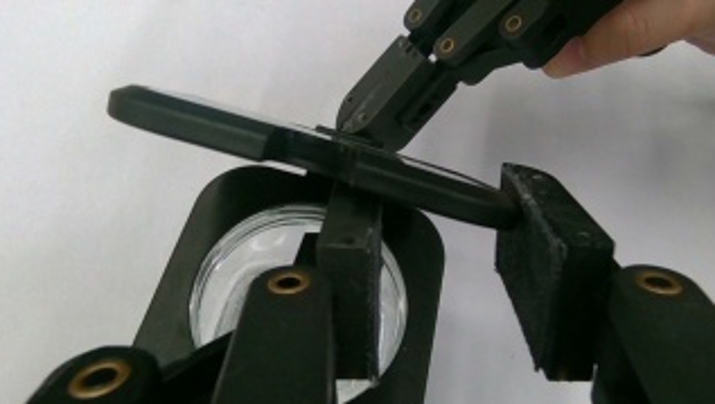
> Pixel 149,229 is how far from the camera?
~22.2 centimeters
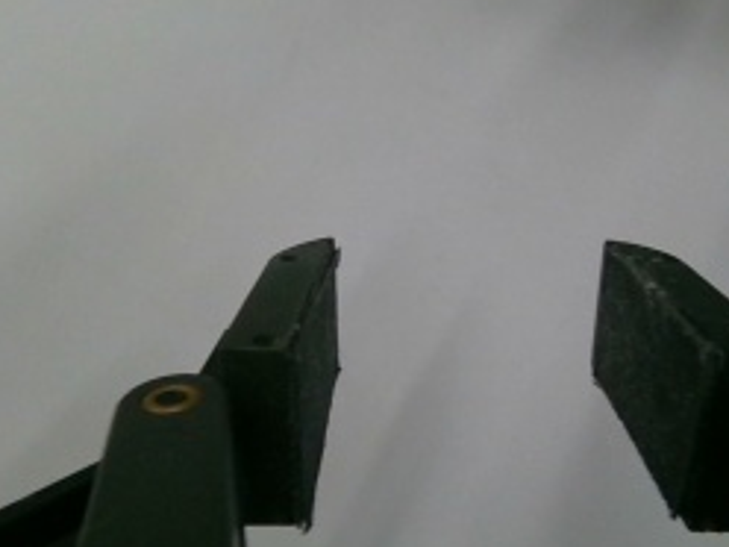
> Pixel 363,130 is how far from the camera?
~20.2 centimeters
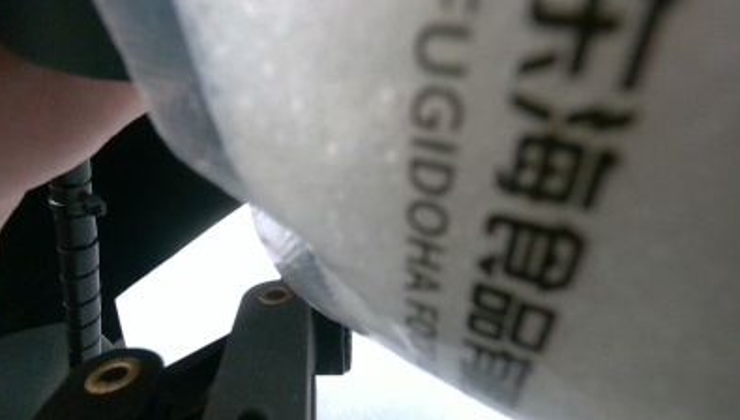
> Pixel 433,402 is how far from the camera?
~20.7 centimeters
